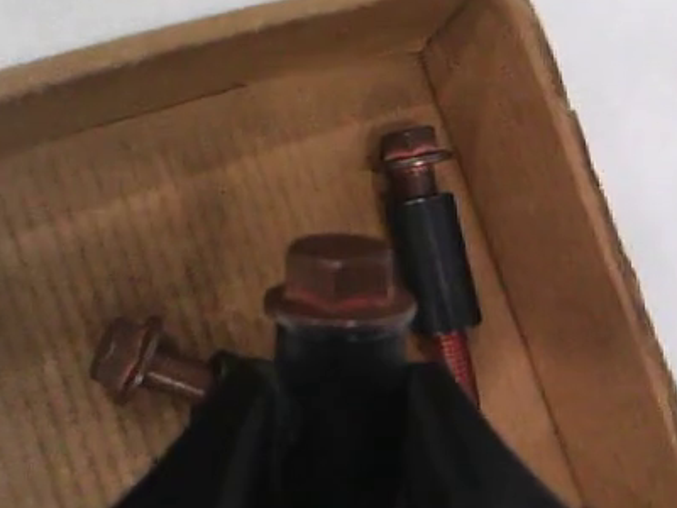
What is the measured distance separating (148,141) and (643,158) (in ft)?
0.482

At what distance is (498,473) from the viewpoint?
8.8 centimetres

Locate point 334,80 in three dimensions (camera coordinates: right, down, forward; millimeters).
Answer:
(-1, -46, 216)

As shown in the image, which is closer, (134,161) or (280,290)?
(280,290)

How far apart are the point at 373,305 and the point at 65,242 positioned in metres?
0.110

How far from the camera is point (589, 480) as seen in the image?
0.216 m

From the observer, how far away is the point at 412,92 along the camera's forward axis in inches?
8.73

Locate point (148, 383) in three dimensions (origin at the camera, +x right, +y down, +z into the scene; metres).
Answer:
(-0.042, 0.028, 0.185)

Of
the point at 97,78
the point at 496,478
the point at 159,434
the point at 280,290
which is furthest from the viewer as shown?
the point at 159,434

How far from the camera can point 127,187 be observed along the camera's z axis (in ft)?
0.647

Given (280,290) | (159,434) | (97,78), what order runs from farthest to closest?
(159,434)
(97,78)
(280,290)

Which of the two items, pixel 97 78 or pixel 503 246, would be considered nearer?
pixel 97 78

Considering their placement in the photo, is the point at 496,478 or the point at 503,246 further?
the point at 503,246

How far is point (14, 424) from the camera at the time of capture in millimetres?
187

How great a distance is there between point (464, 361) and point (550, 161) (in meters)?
0.054

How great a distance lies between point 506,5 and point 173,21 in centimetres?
8.1

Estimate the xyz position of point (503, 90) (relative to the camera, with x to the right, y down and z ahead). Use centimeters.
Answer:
(4.0, -3.9, 19.9)

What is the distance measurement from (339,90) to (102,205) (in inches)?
2.66

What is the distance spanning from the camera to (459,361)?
8.24 inches

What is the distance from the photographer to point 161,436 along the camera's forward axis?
0.197 m

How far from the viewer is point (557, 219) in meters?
0.197

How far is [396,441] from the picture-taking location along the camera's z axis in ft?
0.357
